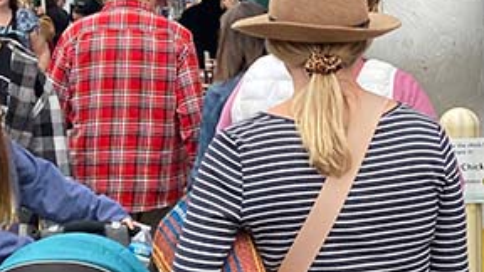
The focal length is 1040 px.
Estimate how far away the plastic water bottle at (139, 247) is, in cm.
299.2
